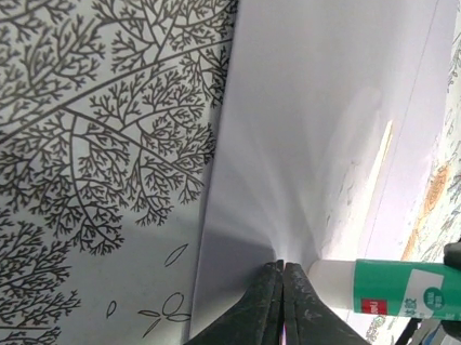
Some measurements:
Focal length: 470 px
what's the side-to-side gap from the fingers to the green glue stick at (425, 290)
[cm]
4.7 right
